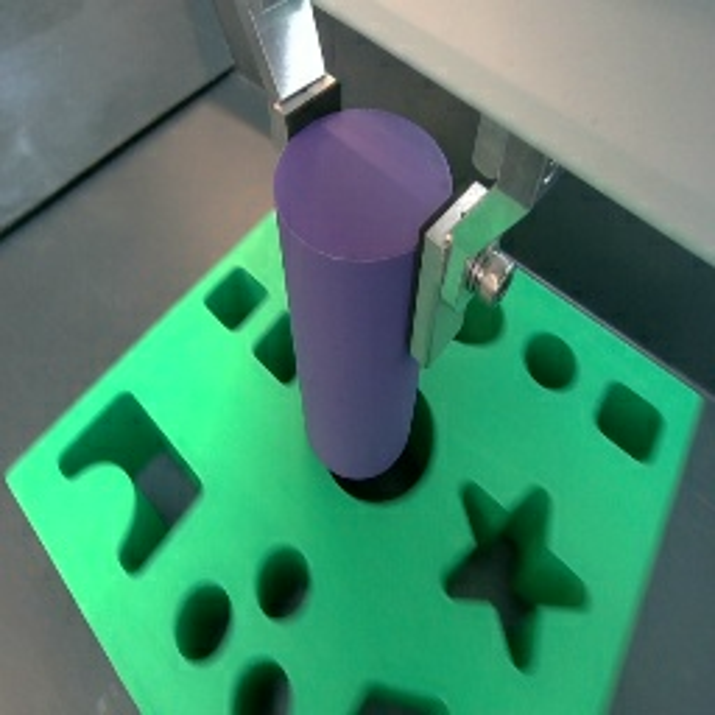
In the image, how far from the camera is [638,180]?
6.6cm

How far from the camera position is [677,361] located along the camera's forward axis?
268mm

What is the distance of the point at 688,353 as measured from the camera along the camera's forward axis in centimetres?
26.3

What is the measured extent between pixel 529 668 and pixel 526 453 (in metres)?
0.065

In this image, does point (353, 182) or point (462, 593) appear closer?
point (353, 182)

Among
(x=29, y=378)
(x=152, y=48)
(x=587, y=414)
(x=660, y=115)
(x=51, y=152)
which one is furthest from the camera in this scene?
(x=152, y=48)

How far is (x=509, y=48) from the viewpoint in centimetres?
7.0

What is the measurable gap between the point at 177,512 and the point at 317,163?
0.173 metres

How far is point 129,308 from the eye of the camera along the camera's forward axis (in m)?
0.297

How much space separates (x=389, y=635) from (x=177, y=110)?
38.2 centimetres

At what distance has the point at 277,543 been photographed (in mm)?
178

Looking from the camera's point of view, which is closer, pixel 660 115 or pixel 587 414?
pixel 660 115

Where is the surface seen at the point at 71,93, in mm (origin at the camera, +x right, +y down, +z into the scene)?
(-225, -161, 350)

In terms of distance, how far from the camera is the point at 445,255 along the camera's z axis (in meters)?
0.108

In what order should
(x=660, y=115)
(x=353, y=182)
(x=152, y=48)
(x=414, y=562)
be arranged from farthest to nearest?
(x=152, y=48)
(x=414, y=562)
(x=353, y=182)
(x=660, y=115)

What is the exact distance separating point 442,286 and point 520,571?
141mm

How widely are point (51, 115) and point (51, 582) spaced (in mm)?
274

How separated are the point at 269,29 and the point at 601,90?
0.093m

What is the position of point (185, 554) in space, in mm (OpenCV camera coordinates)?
(-66, 60, 176)

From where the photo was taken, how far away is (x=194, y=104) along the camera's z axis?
400 mm

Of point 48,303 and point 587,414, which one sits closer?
point 587,414

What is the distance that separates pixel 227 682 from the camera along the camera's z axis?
15.6 centimetres

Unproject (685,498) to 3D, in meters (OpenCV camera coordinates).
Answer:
(0.183, 0.058, 0.235)
